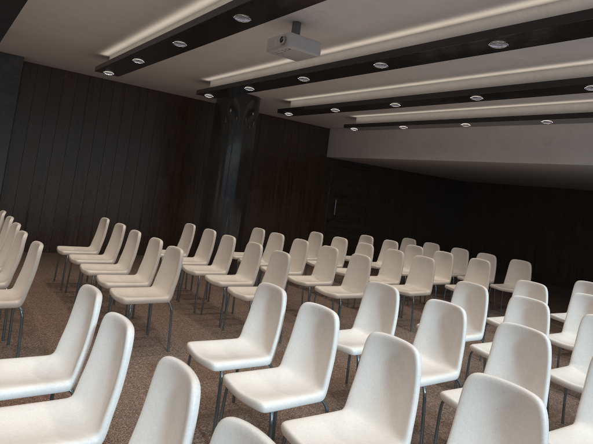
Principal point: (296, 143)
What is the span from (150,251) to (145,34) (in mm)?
2481

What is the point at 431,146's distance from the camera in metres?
9.71

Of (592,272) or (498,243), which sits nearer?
(592,272)

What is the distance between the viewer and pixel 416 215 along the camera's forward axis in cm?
1409

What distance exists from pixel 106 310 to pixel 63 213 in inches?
149

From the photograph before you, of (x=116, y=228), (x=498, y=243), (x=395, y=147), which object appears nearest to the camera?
(x=116, y=228)

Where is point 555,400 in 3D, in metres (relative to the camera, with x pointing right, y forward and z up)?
(2.32, 4.56, -2.31)

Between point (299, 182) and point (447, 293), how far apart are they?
4.03m

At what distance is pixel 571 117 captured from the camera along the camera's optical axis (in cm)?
649

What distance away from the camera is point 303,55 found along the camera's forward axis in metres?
4.77

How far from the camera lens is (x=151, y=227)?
9.73 m

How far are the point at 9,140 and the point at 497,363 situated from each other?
300 inches

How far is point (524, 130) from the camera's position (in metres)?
8.23

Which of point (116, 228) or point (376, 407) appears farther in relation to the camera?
point (116, 228)

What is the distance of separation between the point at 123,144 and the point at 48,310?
14.6ft

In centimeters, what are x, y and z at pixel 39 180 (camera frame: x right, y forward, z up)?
(-435, 860, -63)

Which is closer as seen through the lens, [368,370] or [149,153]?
[368,370]

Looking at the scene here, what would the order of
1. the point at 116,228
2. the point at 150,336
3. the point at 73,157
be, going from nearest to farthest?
the point at 150,336 < the point at 116,228 < the point at 73,157

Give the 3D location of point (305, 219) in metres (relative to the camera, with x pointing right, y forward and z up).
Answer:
(0.21, 11.87, -1.77)

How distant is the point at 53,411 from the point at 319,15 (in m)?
3.51

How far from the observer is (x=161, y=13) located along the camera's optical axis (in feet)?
16.5

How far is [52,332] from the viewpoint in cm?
469

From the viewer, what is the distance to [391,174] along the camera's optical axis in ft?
44.4
